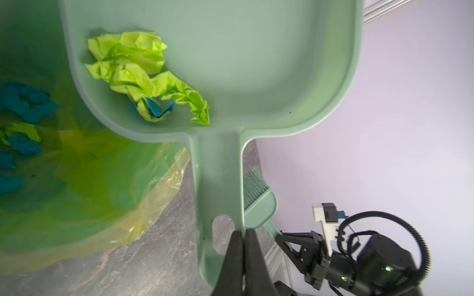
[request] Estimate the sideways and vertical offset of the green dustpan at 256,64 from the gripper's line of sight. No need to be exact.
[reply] Just 13 mm to the right and 83 mm up.
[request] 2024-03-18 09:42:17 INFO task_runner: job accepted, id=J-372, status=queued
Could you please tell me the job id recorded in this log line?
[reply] J-372
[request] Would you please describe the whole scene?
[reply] A pale green dustpan holding crumpled green and blue paper is tilted near a translucent yellowish-green bag that has more crumpled paper in it. Dark gripper fingers are at the bottom edge, and another black robotic gripper with a cable is at the lower right, near a pale green brush. A grey floor and a plain pale wall are in the background.
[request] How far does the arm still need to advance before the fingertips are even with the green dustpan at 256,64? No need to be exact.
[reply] Roughly 68 mm.
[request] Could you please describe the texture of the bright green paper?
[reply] It is crumpled, with many creases and folds.
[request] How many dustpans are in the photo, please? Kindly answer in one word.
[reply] One
